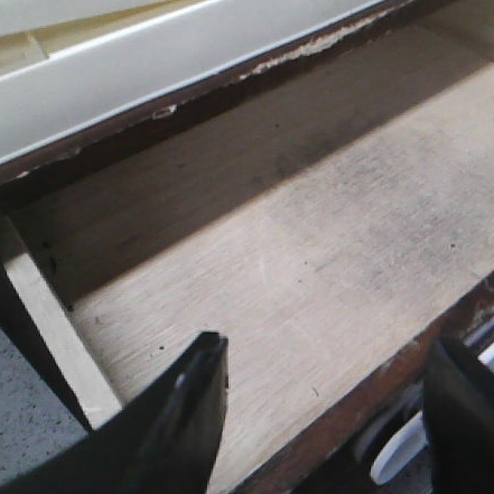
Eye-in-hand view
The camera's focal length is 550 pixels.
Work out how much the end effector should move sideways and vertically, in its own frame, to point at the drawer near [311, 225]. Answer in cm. 0.5 centimeters left; 3.1 centimeters down
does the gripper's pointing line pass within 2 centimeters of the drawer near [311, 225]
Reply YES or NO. NO
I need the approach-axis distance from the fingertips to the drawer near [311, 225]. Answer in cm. 16.3 centimeters
